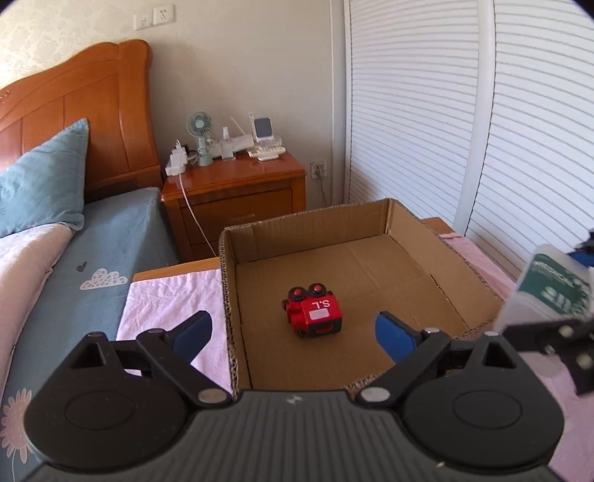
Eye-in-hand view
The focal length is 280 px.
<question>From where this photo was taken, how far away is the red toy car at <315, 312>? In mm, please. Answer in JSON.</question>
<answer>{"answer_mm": 263}</answer>
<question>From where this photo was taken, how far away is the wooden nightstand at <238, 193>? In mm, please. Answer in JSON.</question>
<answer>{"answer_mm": 856}</answer>
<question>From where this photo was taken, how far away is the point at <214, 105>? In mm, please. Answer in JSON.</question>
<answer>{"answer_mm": 1013}</answer>
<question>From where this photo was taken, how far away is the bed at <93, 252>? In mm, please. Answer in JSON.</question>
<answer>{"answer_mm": 590}</answer>
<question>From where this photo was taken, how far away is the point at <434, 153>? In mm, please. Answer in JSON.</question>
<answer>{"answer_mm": 708}</answer>
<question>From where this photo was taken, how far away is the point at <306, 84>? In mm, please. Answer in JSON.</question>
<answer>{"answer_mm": 1078}</answer>
